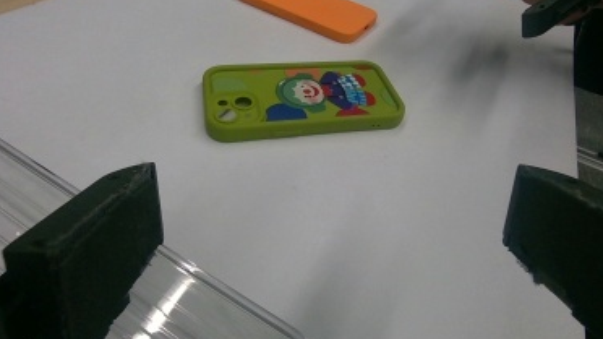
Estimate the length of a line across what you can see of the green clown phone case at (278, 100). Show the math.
Actual size ≈ 15.0 cm
Edge pixels: (205, 104), (398, 96)
Size in pixels = √((398 − 205)² + (104 − 96)²) = 193 px
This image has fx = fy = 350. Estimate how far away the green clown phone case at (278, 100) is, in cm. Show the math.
Depth = focal length × actual size / size in pixels = 350 × 15.0 / 193 = 27.2 cm
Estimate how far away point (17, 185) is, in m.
0.203
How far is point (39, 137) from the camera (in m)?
0.229
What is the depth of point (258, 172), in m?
0.229
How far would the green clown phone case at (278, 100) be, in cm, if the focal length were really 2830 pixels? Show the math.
Depth = focal length × actual size / size in pixels = 2830 × 15.0 / 193 = 219.9 cm
